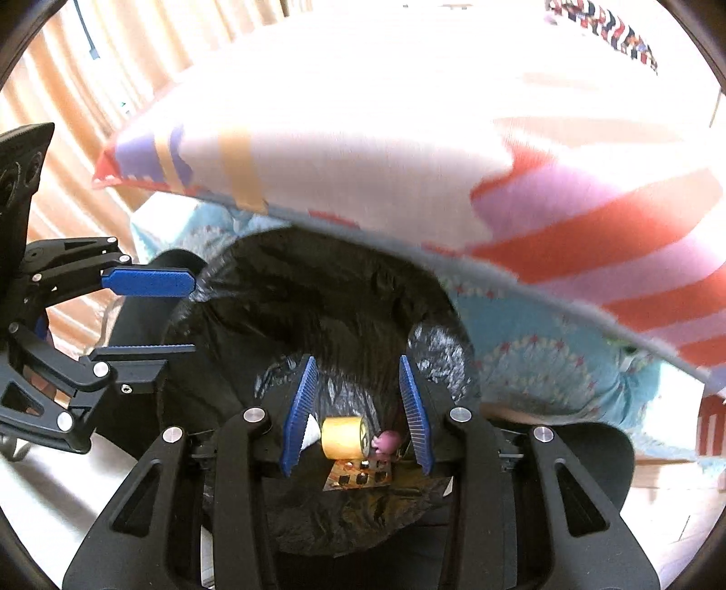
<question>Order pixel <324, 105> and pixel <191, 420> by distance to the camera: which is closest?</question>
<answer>pixel <324, 105></answer>
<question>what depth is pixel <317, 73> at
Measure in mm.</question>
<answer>106</answer>
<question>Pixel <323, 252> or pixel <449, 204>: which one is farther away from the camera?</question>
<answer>pixel <323, 252></answer>
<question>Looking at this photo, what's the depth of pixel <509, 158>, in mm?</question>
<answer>68</answer>
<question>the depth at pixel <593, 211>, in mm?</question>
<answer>62</answer>
